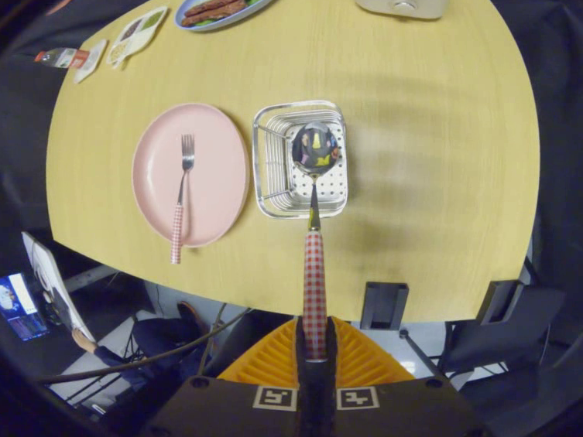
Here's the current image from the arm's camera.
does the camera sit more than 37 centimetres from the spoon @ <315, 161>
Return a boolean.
false
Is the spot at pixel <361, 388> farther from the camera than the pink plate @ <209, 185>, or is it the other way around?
Farther: the pink plate @ <209, 185>
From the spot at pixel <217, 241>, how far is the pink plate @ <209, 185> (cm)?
9.0 centimetres
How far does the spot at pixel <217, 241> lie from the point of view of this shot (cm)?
Maybe 33.8 centimetres.
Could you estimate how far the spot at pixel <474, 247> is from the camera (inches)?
9.8 inches.
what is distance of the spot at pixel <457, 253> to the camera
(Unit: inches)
Roughly 10.1 inches from the viewpoint.
